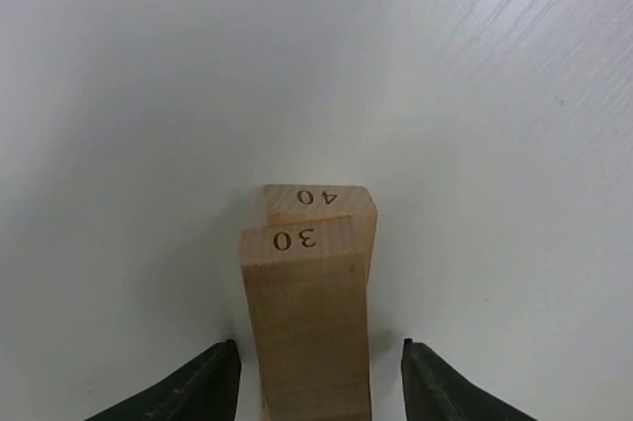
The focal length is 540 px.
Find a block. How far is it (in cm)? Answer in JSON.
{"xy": [304, 269], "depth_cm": 10.8}
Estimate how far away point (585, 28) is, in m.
0.115
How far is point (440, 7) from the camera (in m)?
0.108
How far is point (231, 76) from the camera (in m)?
0.109
